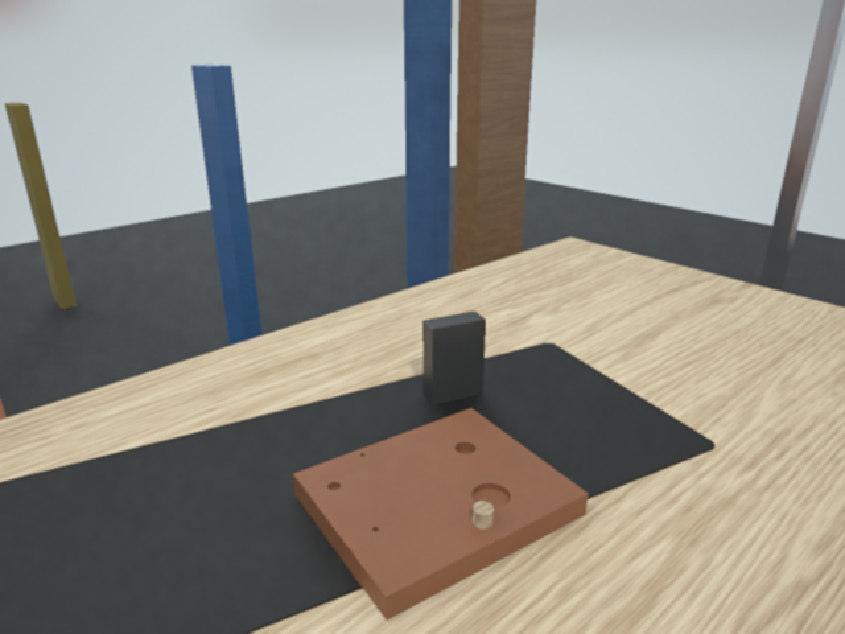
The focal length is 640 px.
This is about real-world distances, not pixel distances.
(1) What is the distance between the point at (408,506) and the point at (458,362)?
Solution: roughly 181 mm
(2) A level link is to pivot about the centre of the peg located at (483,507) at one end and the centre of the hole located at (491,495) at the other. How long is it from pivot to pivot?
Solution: roughly 28 mm
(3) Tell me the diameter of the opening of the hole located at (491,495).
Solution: roughly 27 mm
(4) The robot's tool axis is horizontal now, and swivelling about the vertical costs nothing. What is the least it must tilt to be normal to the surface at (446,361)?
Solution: roughly 0°
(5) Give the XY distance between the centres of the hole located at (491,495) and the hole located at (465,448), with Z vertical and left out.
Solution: roughly 59 mm
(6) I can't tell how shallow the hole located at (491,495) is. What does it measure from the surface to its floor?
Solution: roughly 5 mm
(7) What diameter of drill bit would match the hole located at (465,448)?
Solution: roughly 17 mm
